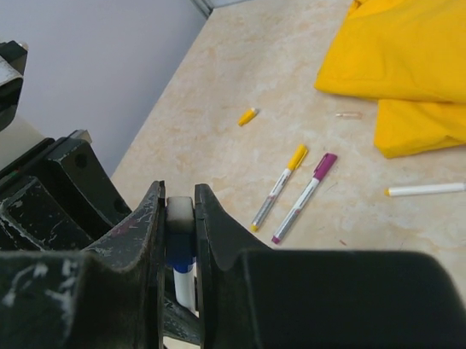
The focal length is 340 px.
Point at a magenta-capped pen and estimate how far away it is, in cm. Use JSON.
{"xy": [328, 160], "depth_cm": 43.7}
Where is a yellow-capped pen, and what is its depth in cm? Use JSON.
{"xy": [296, 160], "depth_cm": 47.1}
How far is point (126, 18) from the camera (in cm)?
82.3
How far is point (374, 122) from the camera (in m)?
0.43
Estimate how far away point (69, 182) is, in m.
0.17
